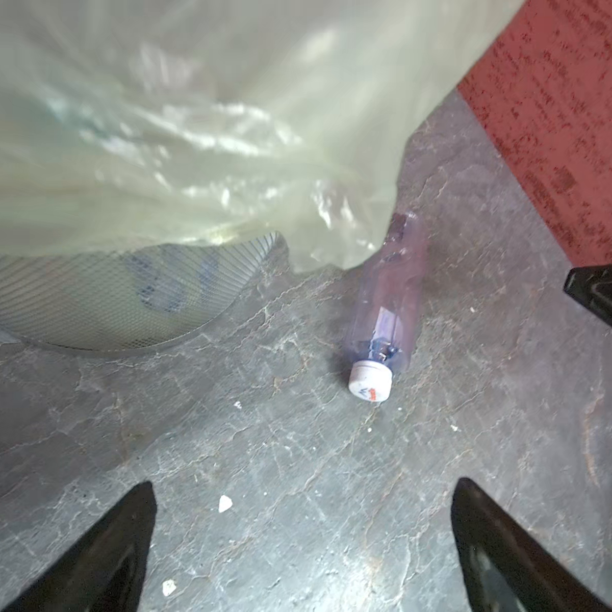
**Tell me how far into the scene the white cap sits, measured from the camera. Say it as you would aloud.**
twenty-six centimetres

**Quick check: width of the white cap? Say it as you would aloud.**
three centimetres

**Find the distance between the purple-tinted bottle and the camera. Say it as you would aloud.**
twenty-seven centimetres

